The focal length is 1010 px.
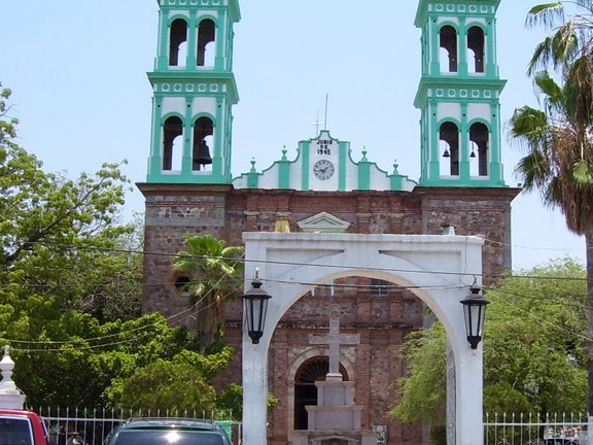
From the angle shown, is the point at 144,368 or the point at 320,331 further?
the point at 320,331

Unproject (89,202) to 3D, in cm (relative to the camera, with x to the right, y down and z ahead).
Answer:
(-527, -51, 2603)

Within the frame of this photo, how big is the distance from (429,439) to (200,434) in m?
26.6

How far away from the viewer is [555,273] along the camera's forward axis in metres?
34.1

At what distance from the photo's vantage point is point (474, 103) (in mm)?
40163

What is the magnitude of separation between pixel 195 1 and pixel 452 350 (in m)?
28.1

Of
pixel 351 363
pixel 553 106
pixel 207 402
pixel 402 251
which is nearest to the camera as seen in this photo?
pixel 402 251

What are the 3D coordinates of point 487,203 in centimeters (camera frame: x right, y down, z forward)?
(749, -75, 3914)

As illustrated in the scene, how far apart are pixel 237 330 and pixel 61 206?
14999mm

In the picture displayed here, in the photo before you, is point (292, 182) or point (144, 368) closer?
point (144, 368)

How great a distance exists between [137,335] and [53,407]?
355cm

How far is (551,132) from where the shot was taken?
25.8m

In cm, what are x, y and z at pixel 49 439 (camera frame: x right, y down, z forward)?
(-353, 311, 1456)

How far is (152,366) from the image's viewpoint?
31759mm

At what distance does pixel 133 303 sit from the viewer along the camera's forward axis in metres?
44.2

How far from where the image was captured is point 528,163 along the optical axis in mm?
26679

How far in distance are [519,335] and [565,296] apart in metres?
2.73

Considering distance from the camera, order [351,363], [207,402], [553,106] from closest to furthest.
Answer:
[553,106], [207,402], [351,363]

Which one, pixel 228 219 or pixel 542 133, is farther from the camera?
pixel 228 219

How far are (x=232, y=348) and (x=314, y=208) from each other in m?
6.68

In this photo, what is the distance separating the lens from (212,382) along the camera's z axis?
123 ft

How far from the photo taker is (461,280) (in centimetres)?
1532

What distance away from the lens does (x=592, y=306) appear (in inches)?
946
